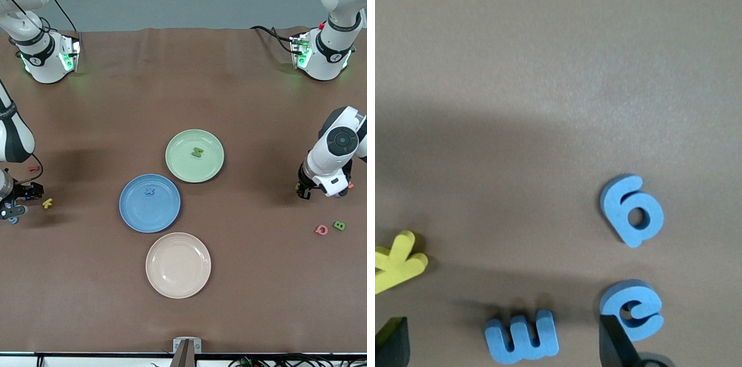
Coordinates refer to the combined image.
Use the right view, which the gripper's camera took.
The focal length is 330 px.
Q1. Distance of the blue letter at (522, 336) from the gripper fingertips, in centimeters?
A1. around 1.5 centimeters

